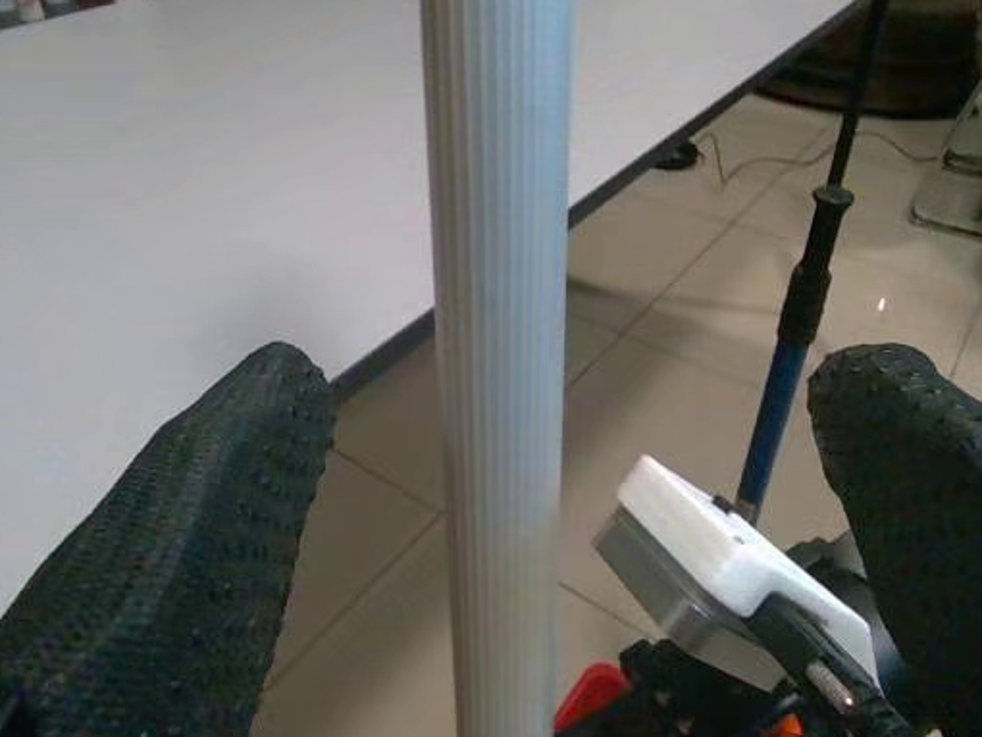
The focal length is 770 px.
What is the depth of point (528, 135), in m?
0.083
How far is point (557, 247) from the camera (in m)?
0.092
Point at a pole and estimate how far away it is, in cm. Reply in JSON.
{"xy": [495, 253], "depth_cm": 9.0}
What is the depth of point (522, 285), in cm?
9.2
